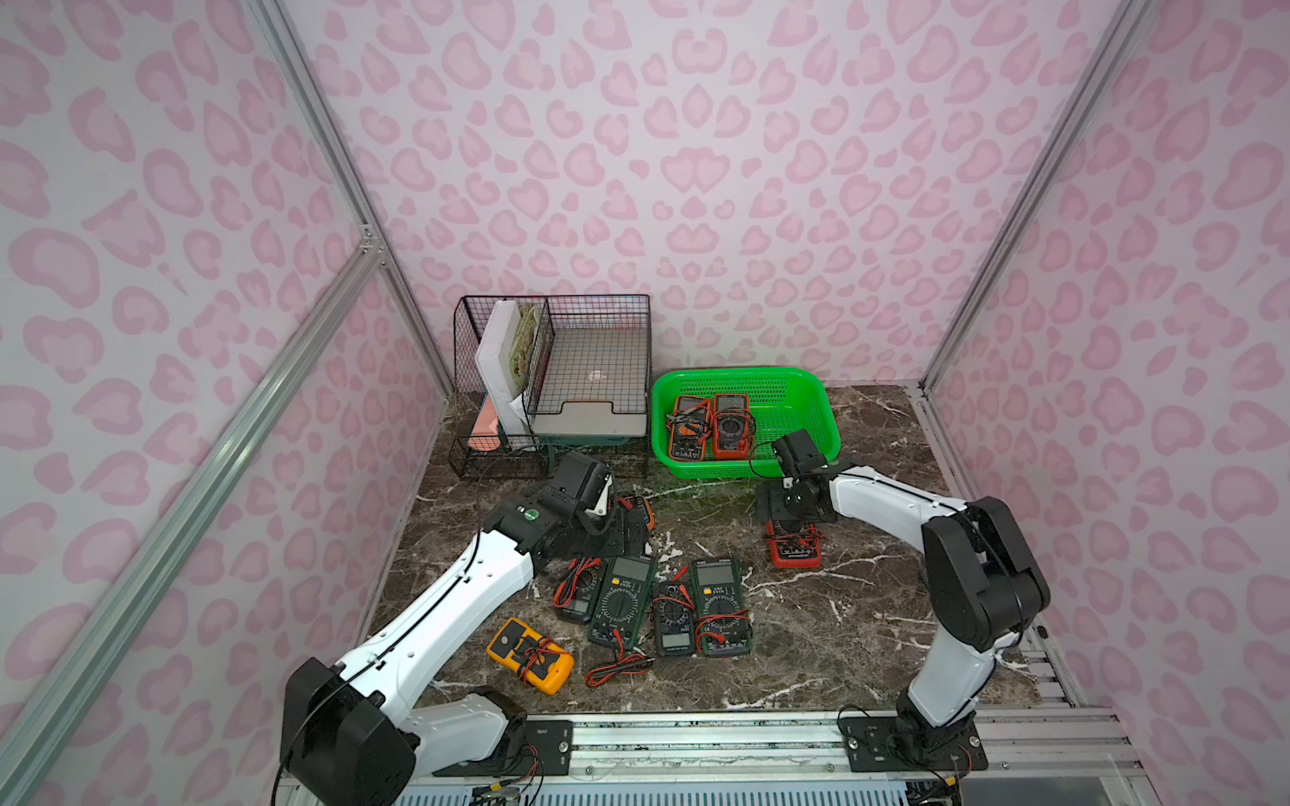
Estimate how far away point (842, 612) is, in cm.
88.3
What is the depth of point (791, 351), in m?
1.21
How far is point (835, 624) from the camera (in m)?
0.87
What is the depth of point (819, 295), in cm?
108.3
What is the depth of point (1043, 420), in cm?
92.1
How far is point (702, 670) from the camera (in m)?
0.82
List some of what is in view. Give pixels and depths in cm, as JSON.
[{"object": "orange multimeter tall", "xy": [690, 420], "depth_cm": 109.8}, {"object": "black wire desk organizer", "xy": [540, 367], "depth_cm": 108.1}, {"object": "red small Delixi multimeter", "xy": [734, 424], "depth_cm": 108.1}, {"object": "large green multimeter", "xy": [623, 601], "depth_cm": 87.0}, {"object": "yellow multimeter", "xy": [541, 663], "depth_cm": 78.6}, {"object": "white upright folder", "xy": [506, 355], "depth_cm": 96.5}]
